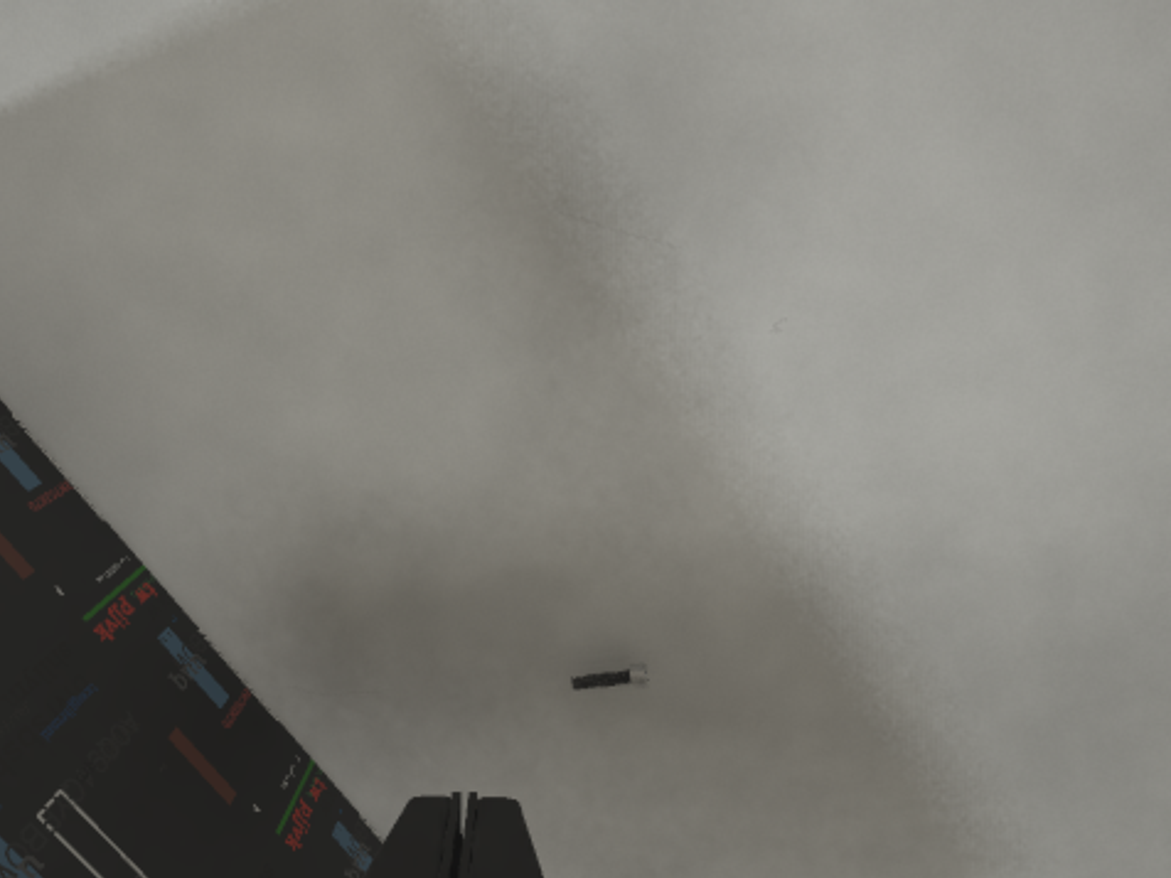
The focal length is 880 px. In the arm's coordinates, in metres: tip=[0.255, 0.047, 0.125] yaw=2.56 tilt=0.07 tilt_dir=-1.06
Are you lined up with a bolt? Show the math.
Bolt: at (613, 680)
Where the gripper would land: (529, 522)
Gap right in the image ~ 0.022 m
Gap up in the image ~ -0.041 m
Image right, in the arm's axes = (cos(yaw), sin(yaw)) = (cos(2.56), sin(2.56)) = (-0.836, 0.549)
Image up, in the arm's axes = (-sin(yaw), cos(yaw)) = (-0.549, -0.836)
Move = gap right * image right + gap up * image up = 0.022 * (-0.836, 0.549) + (-0.041) * (-0.549, -0.836) = (0.004, 0.046) m
Goal = tip + move = (0.255, 0.047) + (0.004, 0.046) = (0.259, 0.093) m
Distance to move = sqrt(0.004**2 + 0.046**2) = 0.046 m
Lined up (within 0.02 m)? 0.046 >= 0.02, so no
